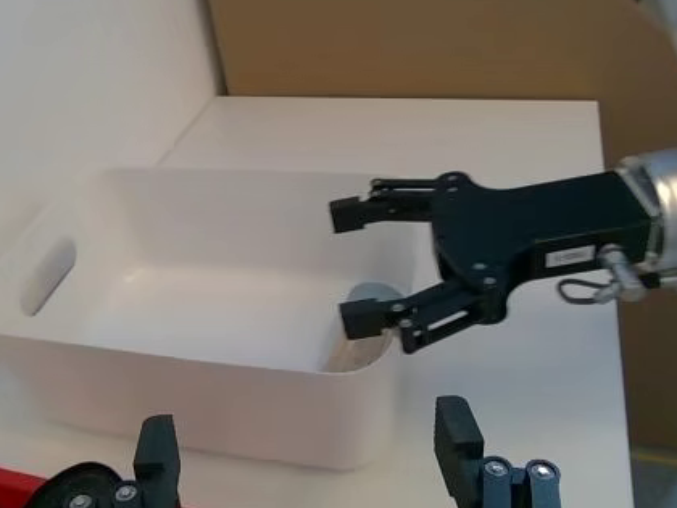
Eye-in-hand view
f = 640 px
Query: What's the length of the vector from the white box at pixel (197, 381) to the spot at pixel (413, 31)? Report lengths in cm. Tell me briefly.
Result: It comes to 55.5cm.
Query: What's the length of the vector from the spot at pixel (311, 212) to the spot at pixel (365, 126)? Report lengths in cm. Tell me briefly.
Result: It comes to 29.2cm.
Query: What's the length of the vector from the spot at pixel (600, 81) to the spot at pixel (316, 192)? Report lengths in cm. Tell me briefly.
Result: It comes to 43.4cm.
